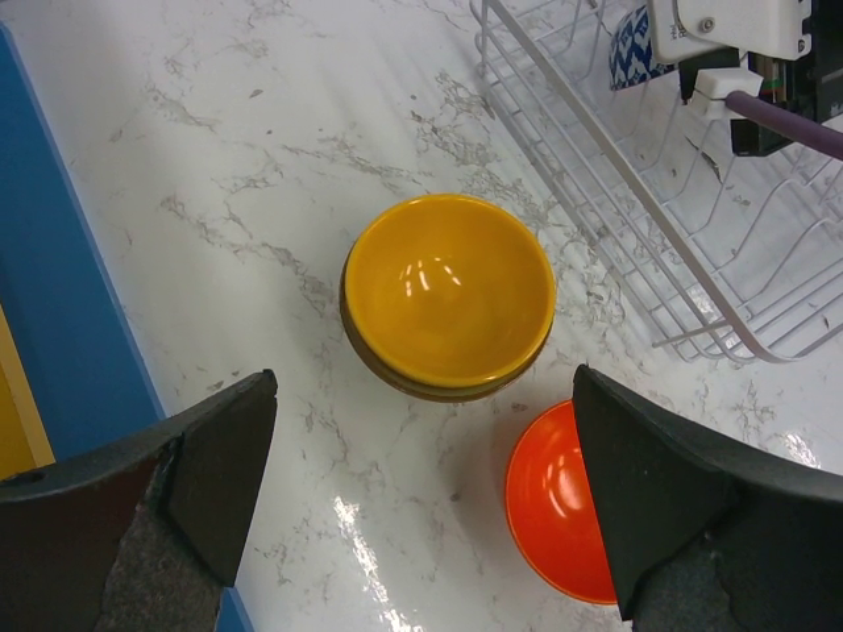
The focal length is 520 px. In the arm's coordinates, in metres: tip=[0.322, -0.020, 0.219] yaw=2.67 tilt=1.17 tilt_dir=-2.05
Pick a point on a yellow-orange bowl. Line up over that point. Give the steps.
Yellow-orange bowl: pixel (448, 291)
Spot straight below the gripper: (421, 435)
Offset right in the picture ≈ 0.015 m
Offset up in the picture ≈ 0.078 m
Picture right, in the arm's axes = (cos(yaw), sin(yaw)) = (cos(2.67), sin(2.67)) = (-0.891, 0.454)
Picture up, in the arm's axes = (-sin(yaw), cos(yaw)) = (-0.454, -0.891)
Move = offset right × picture right + offset up × picture up = 0.015 × (-0.891, 0.454) + 0.078 × (-0.454, -0.891) = (-0.049, -0.063) m
Goal = tip + move = (0.322, -0.020) + (-0.049, -0.063) = (0.273, -0.083) m
Length of the move = √((-0.049)² + (-0.063)²) = 0.080 m
Lined up already (within 0.02 m)? 0.080 ≥ 0.02, so no
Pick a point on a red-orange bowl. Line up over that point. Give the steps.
Red-orange bowl: pixel (560, 520)
Spot straight below the gripper: (421, 435)
Offset right in the picture ≈ 0.083 m
Offset up in the picture ≈ -0.053 m
Picture right, in the arm's axes = (cos(yaw), sin(yaw)) = (cos(2.67), sin(2.67)) = (-0.891, 0.454)
Picture up, in the arm's axes = (-sin(yaw), cos(yaw)) = (-0.454, -0.891)
Move = offset right × picture right + offset up × picture up = 0.083 × (-0.891, 0.454) + (-0.053) × (-0.454, -0.891) = (-0.050, 0.085) m
Goal = tip + move = (0.322, -0.020) + (-0.050, 0.085) = (0.272, 0.065) m
Length of the move = √((-0.050)² + 0.085²) = 0.099 m
Lined up already (within 0.02 m)? 0.099 ≥ 0.02, so no
